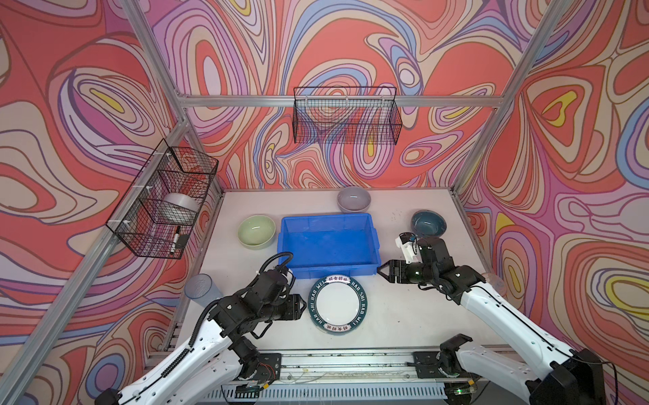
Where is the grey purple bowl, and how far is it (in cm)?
(355, 199), 115.8 cm
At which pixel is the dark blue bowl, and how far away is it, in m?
(423, 221), 1.075 m
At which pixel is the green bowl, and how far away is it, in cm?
(255, 232), 105.3 cm
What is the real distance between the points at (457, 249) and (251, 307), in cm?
85.6
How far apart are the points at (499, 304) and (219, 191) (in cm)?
119.5
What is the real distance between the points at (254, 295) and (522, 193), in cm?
92.8
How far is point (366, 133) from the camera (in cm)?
106.4
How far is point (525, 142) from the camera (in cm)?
84.6
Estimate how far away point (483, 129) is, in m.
1.040
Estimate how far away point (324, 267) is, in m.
0.858
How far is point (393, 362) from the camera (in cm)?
75.8
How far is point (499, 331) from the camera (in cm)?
49.4
